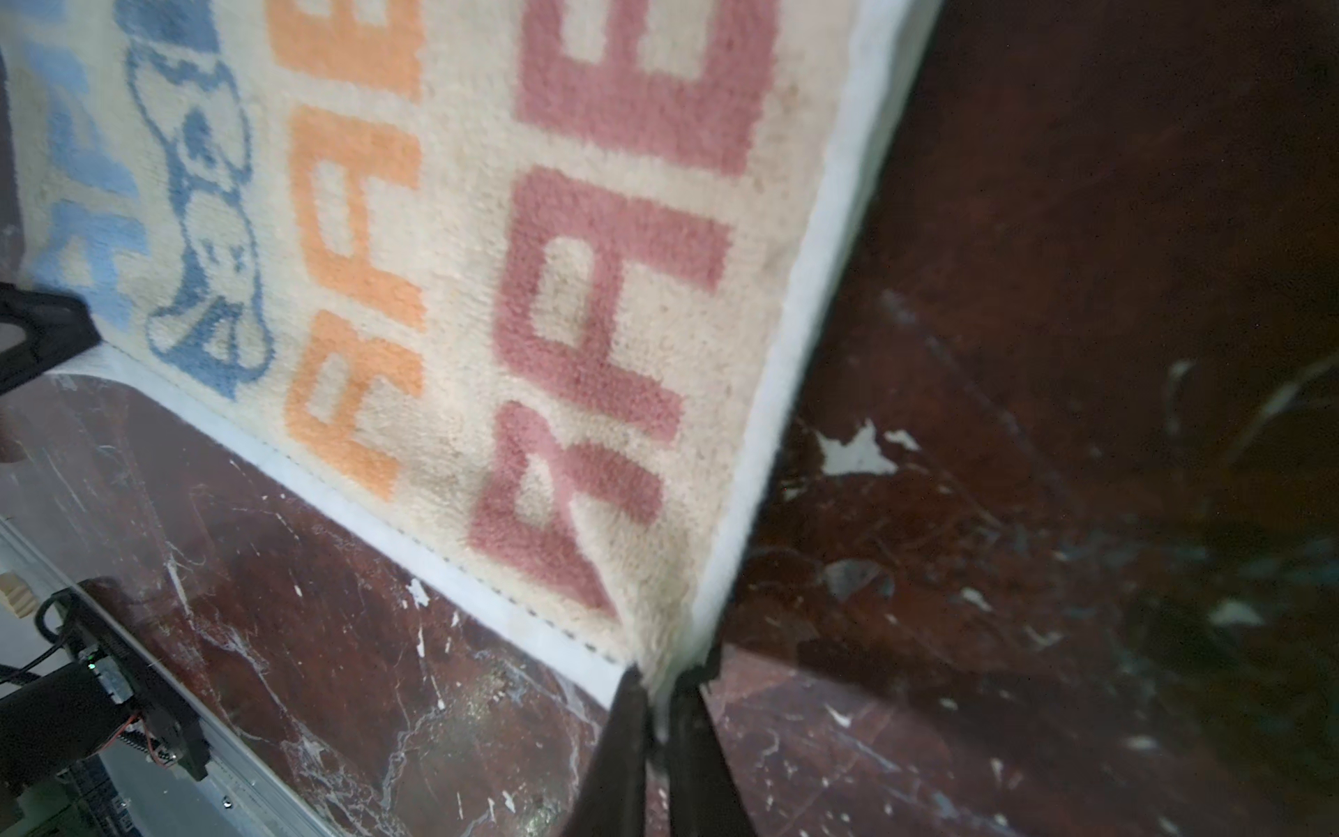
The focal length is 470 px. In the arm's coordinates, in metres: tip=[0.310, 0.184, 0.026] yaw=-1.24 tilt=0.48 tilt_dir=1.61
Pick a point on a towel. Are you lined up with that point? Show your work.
Towel: pixel (542, 290)
Where the gripper would land: (680, 629)
Error right in the picture ~ -0.025 m
Error up in the picture ~ 0.071 m
Picture right, in the arm's axes = (cos(yaw), sin(yaw)) = (cos(-1.24), sin(-1.24)) = (0.325, -0.946)
Picture up, in the arm's axes = (-sin(yaw), cos(yaw)) = (0.946, 0.325)
Move = error right * picture right + error up * picture up = -0.025 * (0.325, -0.946) + 0.071 * (0.946, 0.325) = (0.059, 0.047) m
Target = tip + move = (0.310, 0.184) + (0.059, 0.047) = (0.369, 0.231) m
Distance to move = sqrt(0.059**2 + 0.047**2) = 0.075 m
Lined up (within 0.02 m)? 0.075 >= 0.02, so no
